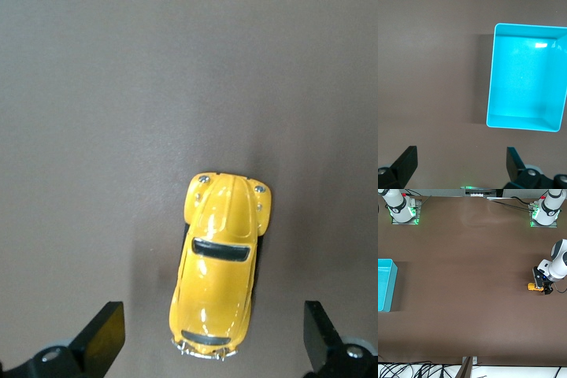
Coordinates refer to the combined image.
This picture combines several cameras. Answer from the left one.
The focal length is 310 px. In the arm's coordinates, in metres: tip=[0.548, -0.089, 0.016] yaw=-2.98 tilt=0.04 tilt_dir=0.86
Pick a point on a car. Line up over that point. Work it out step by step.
Car: at (219, 263)
Spot straight below the gripper: (215, 307)
Offset right in the image ≈ 0.005 m
Offset up in the image ≈ 0.028 m
Image right, in the arm's axes = (cos(yaw), sin(yaw)) = (cos(-2.98), sin(-2.98)) = (-0.987, -0.161)
Image up, in the arm's axes = (-sin(yaw), cos(yaw)) = (0.161, -0.987)
Move = offset right × image right + offset up × image up = 0.005 × (-0.987, -0.161) + 0.028 × (0.161, -0.987) = (0.000, -0.028) m
Goal = tip + move = (0.548, -0.089) + (0.000, -0.028) = (0.548, -0.117) m
Distance to move = √(0.000² + (-0.028)²) = 0.028 m
Lined up already (within 0.02 m)? 0.028 ≥ 0.02, so no
